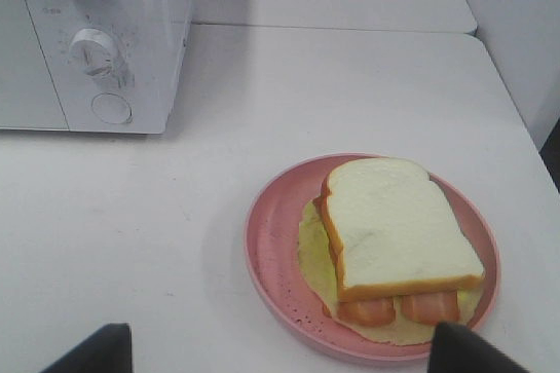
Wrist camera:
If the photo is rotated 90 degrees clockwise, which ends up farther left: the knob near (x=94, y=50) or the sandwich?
the sandwich

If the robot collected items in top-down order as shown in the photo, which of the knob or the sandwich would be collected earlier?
the knob

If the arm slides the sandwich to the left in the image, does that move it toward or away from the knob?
toward

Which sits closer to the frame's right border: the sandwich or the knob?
the sandwich

